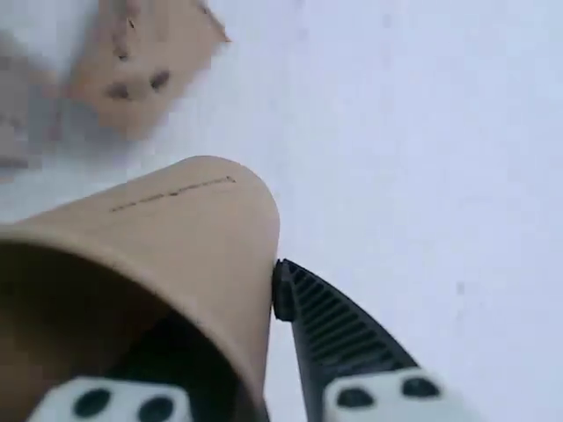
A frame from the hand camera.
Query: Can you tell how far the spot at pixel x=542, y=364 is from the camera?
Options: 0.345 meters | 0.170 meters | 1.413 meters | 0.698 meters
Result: 0.345 meters
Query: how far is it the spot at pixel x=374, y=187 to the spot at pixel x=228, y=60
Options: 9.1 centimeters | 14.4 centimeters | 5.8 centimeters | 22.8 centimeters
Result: 14.4 centimeters
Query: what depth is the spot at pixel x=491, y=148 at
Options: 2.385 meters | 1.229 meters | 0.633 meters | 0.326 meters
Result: 0.326 meters
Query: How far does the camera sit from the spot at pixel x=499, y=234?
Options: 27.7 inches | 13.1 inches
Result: 13.1 inches
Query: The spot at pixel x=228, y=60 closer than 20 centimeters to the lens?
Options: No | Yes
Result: No
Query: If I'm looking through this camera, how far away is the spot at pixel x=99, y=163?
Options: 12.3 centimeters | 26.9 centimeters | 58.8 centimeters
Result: 26.9 centimeters
